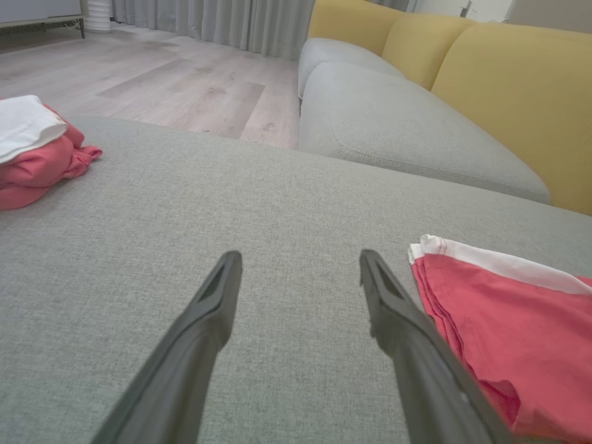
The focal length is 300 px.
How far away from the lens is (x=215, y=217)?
26.6 centimetres

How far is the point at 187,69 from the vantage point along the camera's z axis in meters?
2.157

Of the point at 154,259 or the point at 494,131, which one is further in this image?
the point at 494,131

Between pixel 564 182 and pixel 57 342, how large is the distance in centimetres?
95.4

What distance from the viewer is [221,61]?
2591 millimetres

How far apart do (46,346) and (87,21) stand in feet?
10.865

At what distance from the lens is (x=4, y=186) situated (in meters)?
0.228

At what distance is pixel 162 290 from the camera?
19.8cm

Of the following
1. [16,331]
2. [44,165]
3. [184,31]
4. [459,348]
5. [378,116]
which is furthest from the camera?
[184,31]

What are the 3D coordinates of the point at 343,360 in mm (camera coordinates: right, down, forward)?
(30, 87, 184)

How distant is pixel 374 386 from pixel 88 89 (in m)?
1.869

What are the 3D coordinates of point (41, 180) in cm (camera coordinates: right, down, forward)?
(-20.3, -3.3, 23.7)

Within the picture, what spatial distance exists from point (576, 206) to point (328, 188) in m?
0.683

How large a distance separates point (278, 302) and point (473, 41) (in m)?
1.508

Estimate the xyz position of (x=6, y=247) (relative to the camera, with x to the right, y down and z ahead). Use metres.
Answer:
(-0.201, 0.018, 0.203)

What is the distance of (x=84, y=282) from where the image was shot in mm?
193

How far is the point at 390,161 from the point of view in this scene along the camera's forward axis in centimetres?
61.3

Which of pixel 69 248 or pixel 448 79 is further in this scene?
pixel 448 79

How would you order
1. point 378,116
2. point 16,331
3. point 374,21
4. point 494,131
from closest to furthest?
point 16,331 < point 378,116 < point 494,131 < point 374,21

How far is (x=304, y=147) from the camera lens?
0.841 metres

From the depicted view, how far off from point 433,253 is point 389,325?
200mm

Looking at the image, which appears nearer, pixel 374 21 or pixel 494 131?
pixel 494 131

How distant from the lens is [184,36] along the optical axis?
10.904 feet
